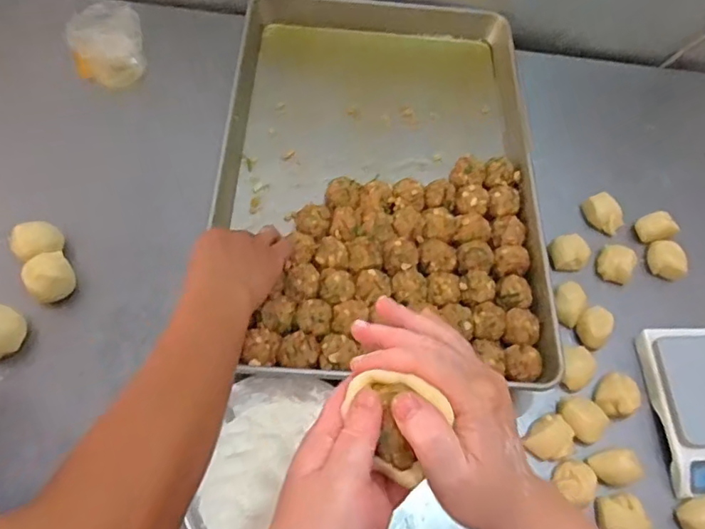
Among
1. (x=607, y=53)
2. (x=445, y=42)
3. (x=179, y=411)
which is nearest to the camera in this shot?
(x=179, y=411)

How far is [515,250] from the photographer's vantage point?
0.69m

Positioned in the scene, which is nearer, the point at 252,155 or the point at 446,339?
the point at 446,339

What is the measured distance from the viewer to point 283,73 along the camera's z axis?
85.2 centimetres

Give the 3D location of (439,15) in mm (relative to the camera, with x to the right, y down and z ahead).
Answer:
(146, -416, 935)

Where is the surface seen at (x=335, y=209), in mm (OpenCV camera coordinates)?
(-21, -68, 702)

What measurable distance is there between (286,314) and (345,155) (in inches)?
11.11

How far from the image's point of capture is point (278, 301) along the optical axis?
61.8 cm

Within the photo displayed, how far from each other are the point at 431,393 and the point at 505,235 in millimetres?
429

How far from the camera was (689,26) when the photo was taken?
939 mm

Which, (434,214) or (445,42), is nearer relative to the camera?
(434,214)

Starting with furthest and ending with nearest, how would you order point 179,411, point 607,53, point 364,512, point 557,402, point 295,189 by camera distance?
point 607,53
point 295,189
point 557,402
point 179,411
point 364,512

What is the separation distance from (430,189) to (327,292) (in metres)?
0.21

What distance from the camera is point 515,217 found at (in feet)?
2.34

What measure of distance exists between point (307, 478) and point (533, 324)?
0.42 metres

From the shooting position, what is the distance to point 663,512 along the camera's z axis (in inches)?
25.46

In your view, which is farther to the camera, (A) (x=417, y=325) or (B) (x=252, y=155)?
(B) (x=252, y=155)

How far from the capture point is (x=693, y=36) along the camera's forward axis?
945 mm

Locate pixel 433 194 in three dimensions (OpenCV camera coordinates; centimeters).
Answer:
(10.5, -9.2, 73.0)

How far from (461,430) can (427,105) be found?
2.116 ft

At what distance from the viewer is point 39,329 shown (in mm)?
679

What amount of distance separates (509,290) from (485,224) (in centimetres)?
9.8

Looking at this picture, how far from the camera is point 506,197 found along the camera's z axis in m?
0.73
